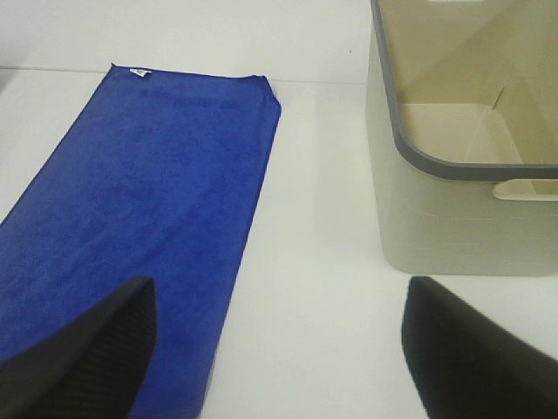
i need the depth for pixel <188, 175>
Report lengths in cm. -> 58.7 cm
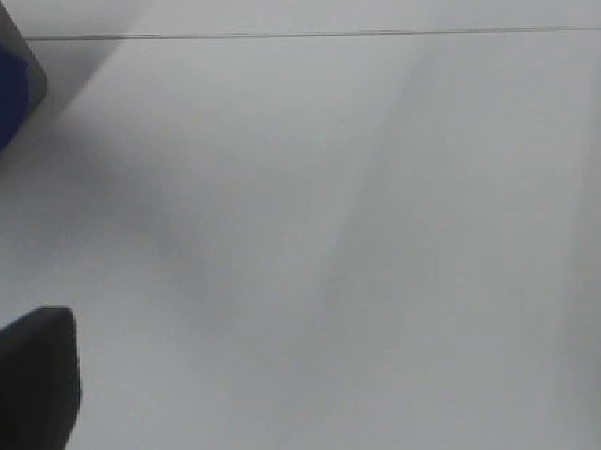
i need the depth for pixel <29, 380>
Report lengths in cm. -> 10.7 cm
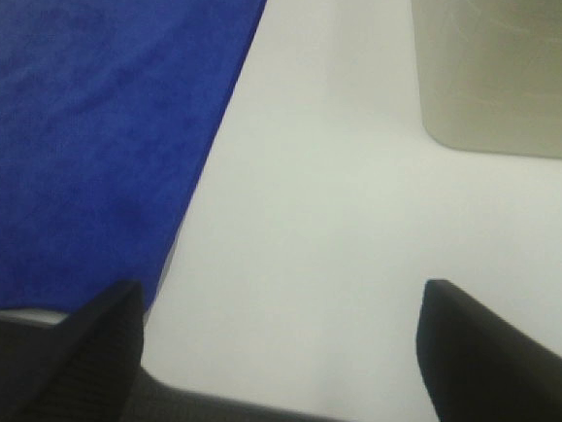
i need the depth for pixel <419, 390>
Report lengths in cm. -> 31.5 cm
